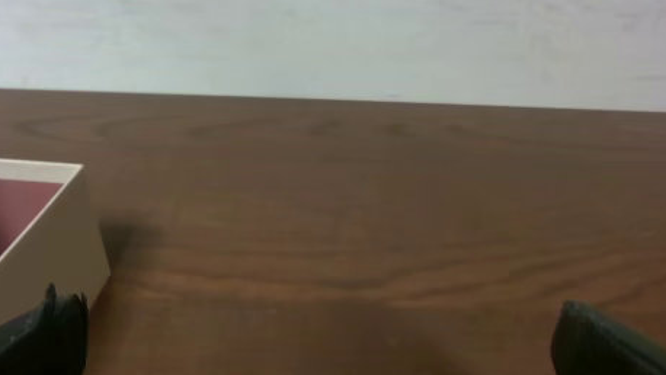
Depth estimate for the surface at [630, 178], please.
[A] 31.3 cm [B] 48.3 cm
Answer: [B] 48.3 cm
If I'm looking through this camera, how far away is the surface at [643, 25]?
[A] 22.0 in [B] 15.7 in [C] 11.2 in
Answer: [A] 22.0 in
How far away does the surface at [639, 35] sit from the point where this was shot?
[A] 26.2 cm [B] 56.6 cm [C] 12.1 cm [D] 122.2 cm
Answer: [B] 56.6 cm
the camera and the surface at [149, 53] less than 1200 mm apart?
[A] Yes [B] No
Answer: [A] Yes
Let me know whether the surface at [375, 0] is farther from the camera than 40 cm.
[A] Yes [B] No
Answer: [A] Yes
